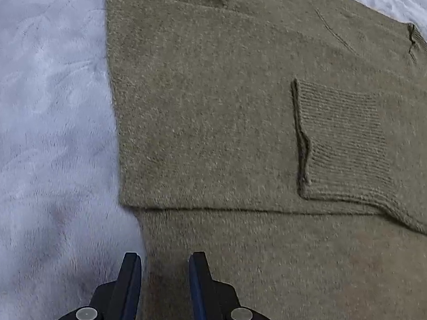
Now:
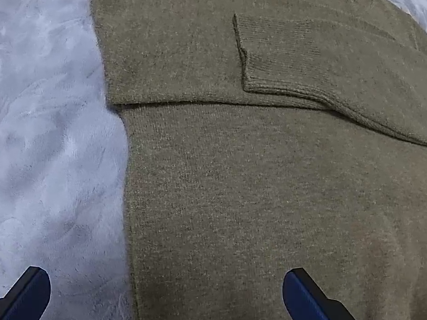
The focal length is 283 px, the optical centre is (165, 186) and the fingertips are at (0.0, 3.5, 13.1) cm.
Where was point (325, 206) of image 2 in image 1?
out of view
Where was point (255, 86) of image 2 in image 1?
[315, 193]
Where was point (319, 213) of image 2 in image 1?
out of view
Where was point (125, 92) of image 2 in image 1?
[147, 193]
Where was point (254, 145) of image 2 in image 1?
[302, 270]
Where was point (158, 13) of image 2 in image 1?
[197, 66]
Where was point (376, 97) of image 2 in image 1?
out of view
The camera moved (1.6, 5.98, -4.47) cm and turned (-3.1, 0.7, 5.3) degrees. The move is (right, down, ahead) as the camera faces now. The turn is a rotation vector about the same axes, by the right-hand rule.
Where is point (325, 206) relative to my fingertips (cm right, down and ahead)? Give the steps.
In image 1: out of view, so can't triangulate
Depth by eye ≈ 17.7 cm
Right of the camera ≈ 11.4 cm
Down from the camera ≈ 1.4 cm
From the fingertips = (right, down, depth) - fingertips = (11.4, 1.4, 17.7) - (0.0, 3.5, 13.1) = (11.4, -2.1, 4.6) cm
Between the fingers? no
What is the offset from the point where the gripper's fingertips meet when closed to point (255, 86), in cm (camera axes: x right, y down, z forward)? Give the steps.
In image 1: (315, 193)
Lens distortion: too large to triangulate
Depth by eye ≈ 18.8 cm
Right of the camera ≈ 6.5 cm
Down from the camera ≈ -7.2 cm
From the fingertips = (right, down, depth) - fingertips = (6.5, -7.2, 18.8) - (0.0, 3.5, 13.1) = (6.5, -10.7, 5.7) cm
Between the fingers? no
